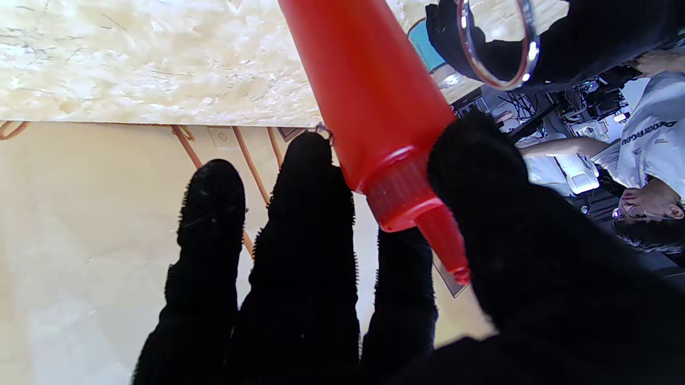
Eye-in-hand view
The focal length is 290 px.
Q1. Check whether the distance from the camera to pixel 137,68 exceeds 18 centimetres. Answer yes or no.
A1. yes

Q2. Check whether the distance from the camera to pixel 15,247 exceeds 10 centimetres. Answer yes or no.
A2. yes

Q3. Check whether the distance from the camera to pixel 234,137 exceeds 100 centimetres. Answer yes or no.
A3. no

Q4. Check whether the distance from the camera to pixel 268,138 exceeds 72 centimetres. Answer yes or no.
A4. no

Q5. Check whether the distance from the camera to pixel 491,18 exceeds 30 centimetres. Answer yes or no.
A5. yes

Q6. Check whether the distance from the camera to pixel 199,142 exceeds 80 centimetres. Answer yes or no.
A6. no

